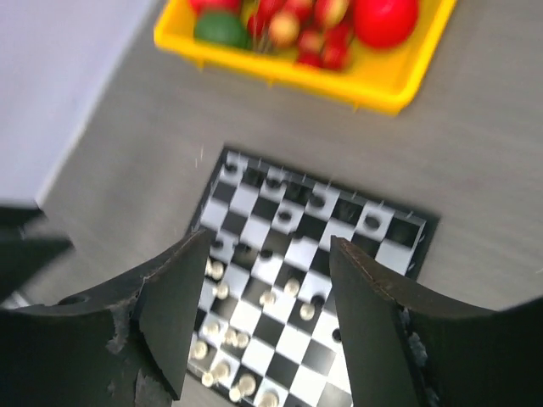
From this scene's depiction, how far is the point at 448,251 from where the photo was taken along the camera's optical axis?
0.349 metres

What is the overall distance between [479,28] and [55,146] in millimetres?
687

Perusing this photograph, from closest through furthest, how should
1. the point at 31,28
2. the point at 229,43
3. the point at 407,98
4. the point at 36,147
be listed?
the point at 407,98
the point at 229,43
the point at 31,28
the point at 36,147

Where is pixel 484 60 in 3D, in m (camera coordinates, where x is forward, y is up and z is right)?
(0.377, 0.163, 0.242)

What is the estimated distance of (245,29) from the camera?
17.73 inches

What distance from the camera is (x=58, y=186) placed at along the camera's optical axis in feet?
1.817

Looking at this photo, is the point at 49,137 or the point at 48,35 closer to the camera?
the point at 48,35

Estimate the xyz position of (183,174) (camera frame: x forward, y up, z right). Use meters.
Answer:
(0.477, 0.041, -0.128)

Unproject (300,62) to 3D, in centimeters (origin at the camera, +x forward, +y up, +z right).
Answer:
(41.3, 17.6, 3.5)

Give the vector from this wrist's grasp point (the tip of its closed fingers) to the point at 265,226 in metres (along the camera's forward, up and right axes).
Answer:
(0.254, -0.011, -0.006)

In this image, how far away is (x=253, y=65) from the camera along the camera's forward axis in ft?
1.327

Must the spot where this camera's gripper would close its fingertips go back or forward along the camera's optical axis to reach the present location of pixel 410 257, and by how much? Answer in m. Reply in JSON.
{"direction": "forward", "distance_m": 0.196}

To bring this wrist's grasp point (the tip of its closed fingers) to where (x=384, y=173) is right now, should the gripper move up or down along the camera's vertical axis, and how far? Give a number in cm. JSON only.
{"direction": "up", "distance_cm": 5.3}

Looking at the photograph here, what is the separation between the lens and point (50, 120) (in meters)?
0.580

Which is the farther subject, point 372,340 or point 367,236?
point 367,236

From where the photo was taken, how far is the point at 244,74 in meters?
0.478

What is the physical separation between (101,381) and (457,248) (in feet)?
1.191

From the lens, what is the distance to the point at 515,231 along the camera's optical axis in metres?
0.333

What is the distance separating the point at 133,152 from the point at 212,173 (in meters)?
0.160

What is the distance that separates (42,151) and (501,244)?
2.326ft

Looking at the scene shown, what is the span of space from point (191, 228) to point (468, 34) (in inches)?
16.31

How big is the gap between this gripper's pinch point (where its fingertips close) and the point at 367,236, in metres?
0.239

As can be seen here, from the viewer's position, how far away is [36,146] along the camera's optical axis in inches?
22.84

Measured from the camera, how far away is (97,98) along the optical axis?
573 millimetres

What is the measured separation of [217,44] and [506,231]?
0.411 meters

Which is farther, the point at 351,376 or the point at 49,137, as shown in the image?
the point at 49,137

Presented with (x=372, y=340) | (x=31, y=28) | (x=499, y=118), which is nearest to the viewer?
(x=372, y=340)
